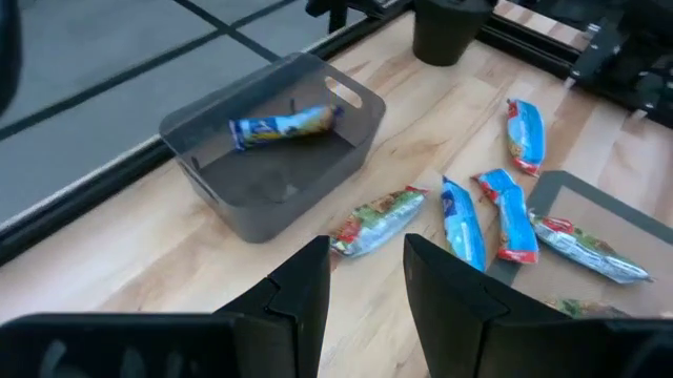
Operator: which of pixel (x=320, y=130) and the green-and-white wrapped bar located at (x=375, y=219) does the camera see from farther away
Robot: pixel (x=320, y=130)
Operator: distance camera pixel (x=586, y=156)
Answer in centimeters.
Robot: 46
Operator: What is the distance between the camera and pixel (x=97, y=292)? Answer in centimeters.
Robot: 30
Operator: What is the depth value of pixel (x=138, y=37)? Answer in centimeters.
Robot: 199
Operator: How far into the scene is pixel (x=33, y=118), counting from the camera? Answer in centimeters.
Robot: 155
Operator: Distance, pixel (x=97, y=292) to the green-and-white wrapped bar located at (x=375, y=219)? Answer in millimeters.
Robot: 265
